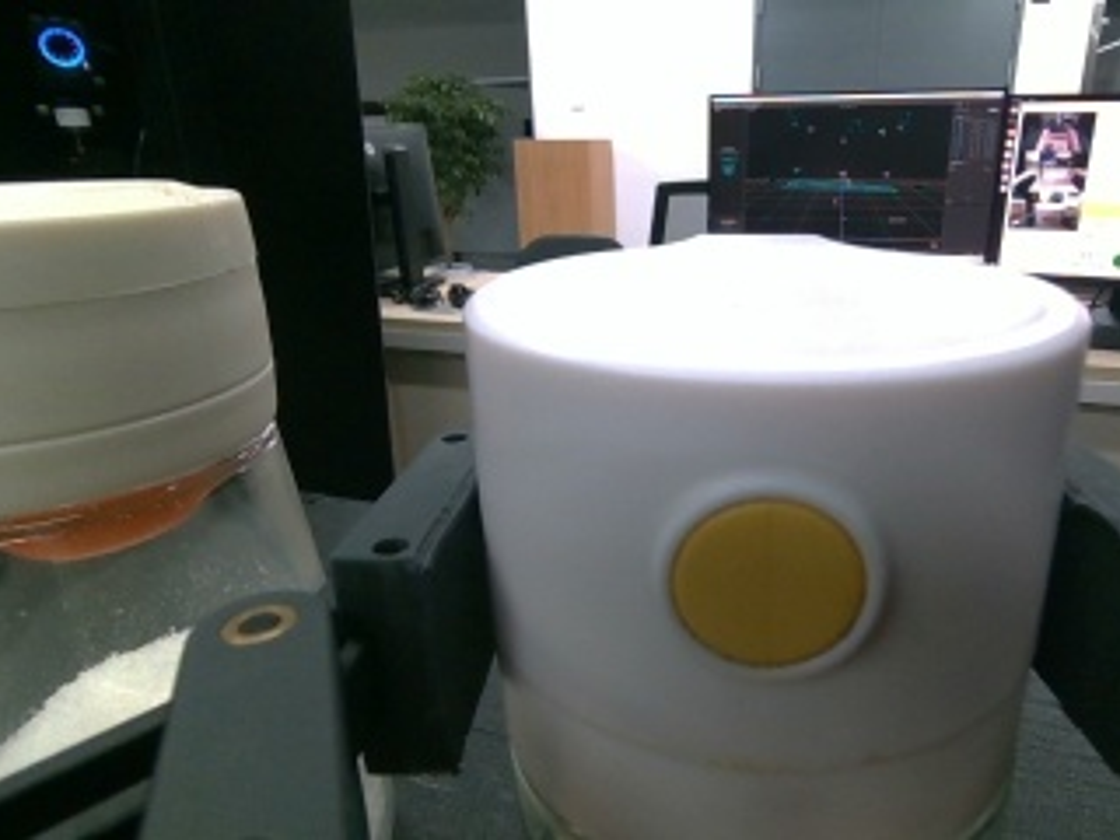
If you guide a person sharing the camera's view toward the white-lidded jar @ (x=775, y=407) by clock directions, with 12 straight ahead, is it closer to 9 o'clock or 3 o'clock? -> 3 o'clock
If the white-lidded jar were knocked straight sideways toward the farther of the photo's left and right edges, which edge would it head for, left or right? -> left
